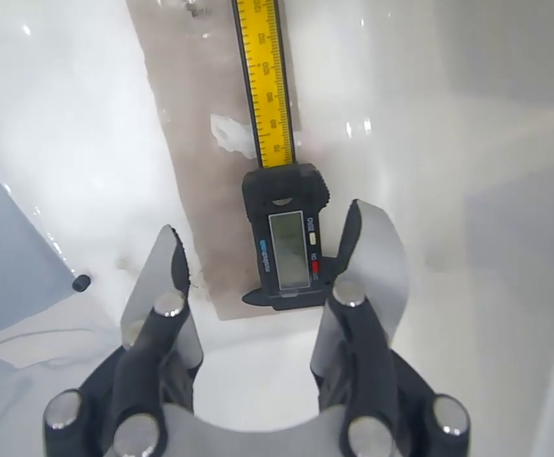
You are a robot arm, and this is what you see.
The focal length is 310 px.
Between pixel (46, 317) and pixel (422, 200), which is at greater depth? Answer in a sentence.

Of pixel (46, 317) and pixel (422, 200), the more distant from the viewpoint is pixel (46, 317).

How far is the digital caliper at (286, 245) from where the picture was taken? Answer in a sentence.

The camera's distance to the digital caliper at (286, 245) comes out to 13cm.

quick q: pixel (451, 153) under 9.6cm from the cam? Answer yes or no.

No

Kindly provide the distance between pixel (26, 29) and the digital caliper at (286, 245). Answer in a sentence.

The real-world distance between pixel (26, 29) and the digital caliper at (286, 245) is approximately 13cm.

